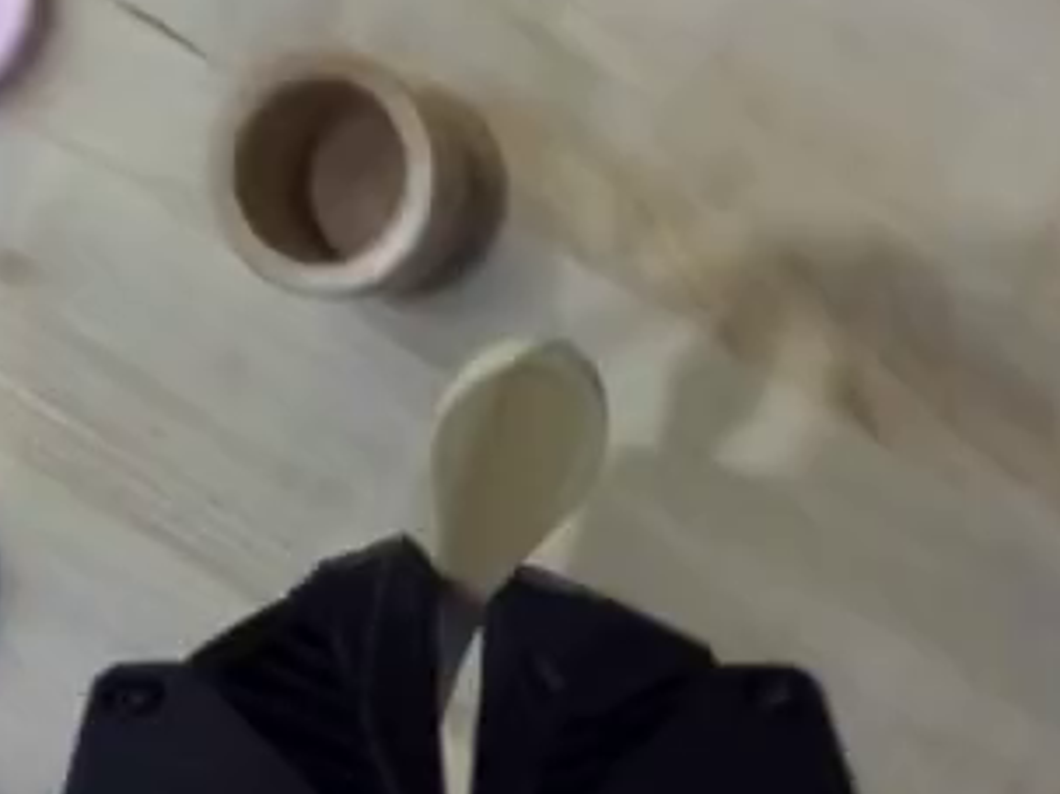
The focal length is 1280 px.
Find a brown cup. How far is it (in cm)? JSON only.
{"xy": [355, 152], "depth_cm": 35.2}
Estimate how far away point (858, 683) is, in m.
0.36
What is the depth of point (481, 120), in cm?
35.8
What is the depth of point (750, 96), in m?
0.34
